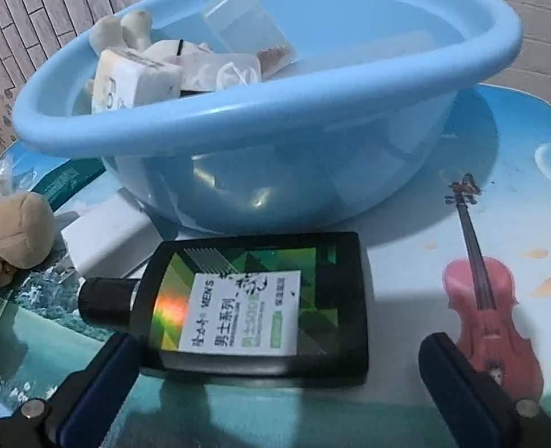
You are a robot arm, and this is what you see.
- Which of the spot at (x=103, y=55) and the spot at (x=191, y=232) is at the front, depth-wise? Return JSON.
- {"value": "spot at (x=103, y=55)"}
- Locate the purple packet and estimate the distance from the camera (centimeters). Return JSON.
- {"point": null, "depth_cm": null}
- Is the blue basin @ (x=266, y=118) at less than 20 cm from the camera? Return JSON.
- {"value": true}
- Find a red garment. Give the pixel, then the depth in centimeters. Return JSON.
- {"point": null, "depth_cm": null}
